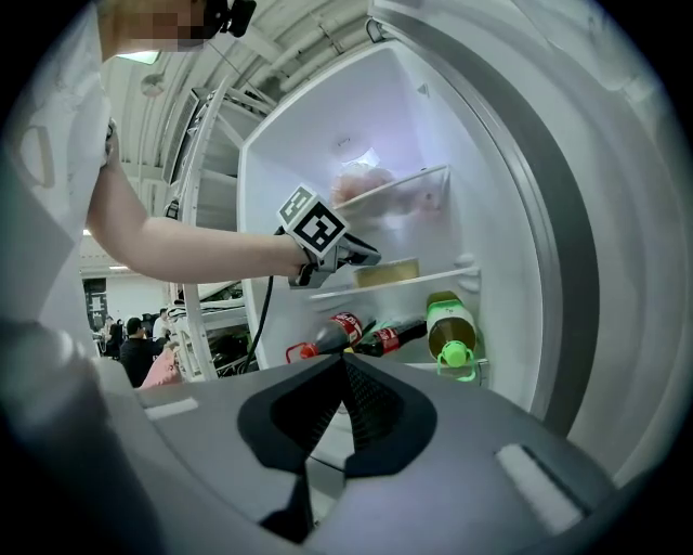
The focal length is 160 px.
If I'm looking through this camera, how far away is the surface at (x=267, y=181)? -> About 38.4cm from the camera.
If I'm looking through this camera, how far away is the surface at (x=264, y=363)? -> About 30.8cm from the camera.
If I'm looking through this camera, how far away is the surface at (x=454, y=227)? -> About 36.2cm from the camera.
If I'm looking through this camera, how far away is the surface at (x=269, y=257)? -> About 21.4cm from the camera.
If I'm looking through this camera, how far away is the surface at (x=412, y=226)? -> About 53.2cm from the camera.
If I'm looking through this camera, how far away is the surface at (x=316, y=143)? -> About 37.5cm from the camera.
